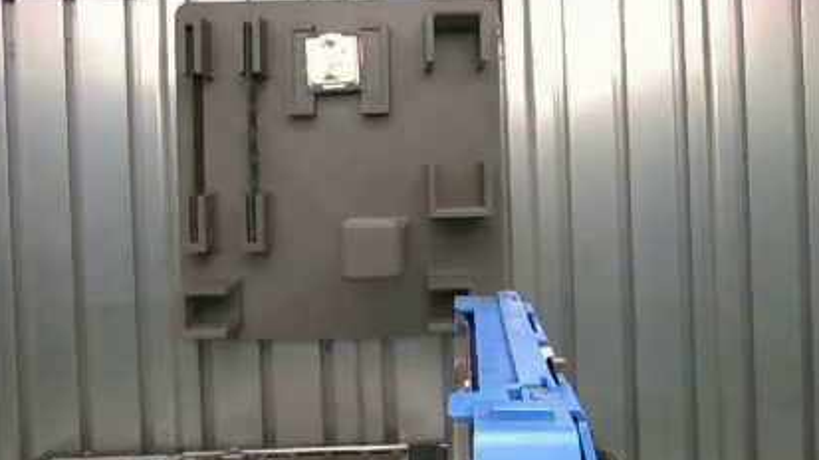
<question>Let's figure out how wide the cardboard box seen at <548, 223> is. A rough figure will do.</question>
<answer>I can't spot any cardboard box.</answer>
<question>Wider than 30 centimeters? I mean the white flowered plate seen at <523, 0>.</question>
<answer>I don't see any white flowered plate in this image.</answer>
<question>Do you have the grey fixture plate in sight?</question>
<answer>Yes.</answer>
